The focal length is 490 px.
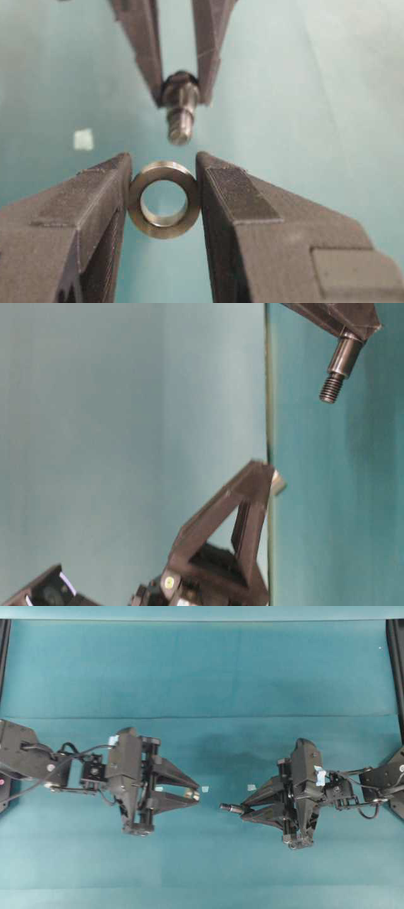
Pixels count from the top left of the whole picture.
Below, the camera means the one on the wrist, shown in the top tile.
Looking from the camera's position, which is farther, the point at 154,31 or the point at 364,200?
the point at 364,200

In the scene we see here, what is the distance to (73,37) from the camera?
15.32 inches

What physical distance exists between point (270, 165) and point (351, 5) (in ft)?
0.714

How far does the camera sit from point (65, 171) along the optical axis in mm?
310

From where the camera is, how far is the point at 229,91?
0.376 m

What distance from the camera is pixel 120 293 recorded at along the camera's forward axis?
0.270 meters

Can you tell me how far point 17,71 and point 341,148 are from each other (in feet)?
0.811

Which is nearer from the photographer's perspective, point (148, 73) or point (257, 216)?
point (257, 216)

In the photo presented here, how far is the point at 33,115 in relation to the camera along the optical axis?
33.6cm

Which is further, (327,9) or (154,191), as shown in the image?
(327,9)

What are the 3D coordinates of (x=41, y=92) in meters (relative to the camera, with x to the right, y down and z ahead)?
(-0.117, -0.043, 0.350)

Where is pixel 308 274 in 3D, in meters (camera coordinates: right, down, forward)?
(0.016, 0.018, 0.074)

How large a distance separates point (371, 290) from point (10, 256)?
0.055m

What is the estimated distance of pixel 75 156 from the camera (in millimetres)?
318

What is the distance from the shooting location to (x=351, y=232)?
8.5 cm

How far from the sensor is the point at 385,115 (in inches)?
15.25

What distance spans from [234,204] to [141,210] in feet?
0.223
